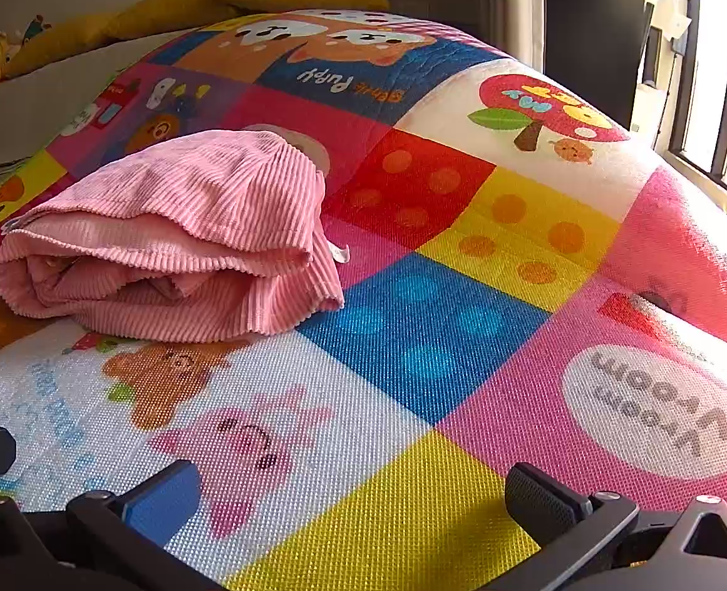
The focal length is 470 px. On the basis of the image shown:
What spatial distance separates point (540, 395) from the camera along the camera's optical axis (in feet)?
0.605

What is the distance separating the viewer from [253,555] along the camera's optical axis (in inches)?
4.96

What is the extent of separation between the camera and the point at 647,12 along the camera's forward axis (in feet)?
2.491

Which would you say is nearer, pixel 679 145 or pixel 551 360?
pixel 551 360

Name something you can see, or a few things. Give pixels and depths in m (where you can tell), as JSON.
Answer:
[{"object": "small white tag", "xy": [340, 254]}, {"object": "garment", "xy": [176, 240], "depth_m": 0.226}, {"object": "mat", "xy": [427, 333], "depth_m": 0.224}]

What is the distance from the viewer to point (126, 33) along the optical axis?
1.008 meters

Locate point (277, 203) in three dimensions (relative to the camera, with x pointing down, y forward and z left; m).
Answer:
(-0.050, 0.247, 0.046)

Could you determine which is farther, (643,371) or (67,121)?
(67,121)

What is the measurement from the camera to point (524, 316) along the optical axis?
231 mm

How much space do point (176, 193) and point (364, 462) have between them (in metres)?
0.172

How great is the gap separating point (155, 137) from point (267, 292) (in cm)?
37.8

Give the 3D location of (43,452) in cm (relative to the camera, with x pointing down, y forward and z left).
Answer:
(6.0, 15.1, 13.2)

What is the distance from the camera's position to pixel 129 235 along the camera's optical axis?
22.1 cm

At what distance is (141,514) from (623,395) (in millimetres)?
186

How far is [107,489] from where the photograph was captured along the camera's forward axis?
5.49 inches

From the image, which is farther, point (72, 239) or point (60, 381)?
point (72, 239)

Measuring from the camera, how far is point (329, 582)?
120 millimetres

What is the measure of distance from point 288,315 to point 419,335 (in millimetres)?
65
